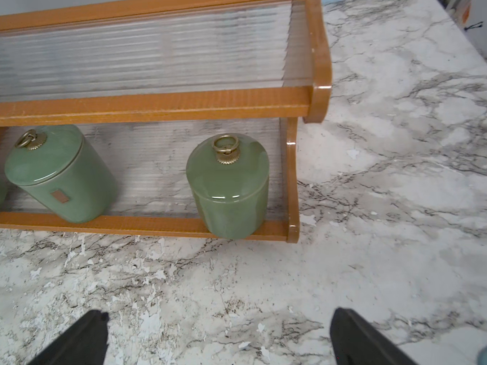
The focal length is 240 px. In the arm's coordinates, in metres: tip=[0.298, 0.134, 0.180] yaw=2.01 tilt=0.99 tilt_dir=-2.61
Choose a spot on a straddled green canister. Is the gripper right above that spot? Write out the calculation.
Straddled green canister: at (229, 161)
Spot straight below the gripper: (242, 333)
Gap right in the image ≈ -0.002 m
Gap up in the image ≈ 0.119 m
Image right, in the arm's axes = (cos(yaw), sin(yaw)) = (cos(2.01), sin(2.01)) = (-0.425, 0.905)
Image up, in the arm's axes = (-sin(yaw), cos(yaw)) = (-0.905, -0.425)
Move = gap right × image right + gap up × image up = -0.002 × (-0.425, 0.905) + 0.119 × (-0.905, -0.425) = (-0.107, -0.052) m
Target = tip + move = (0.298, 0.134) + (-0.107, -0.052) = (0.191, 0.082) m
Length of the move = √((-0.107)² + (-0.052)²) = 0.119 m
Lined up (within 0.02 m)? 0.119 ≥ 0.02, so no
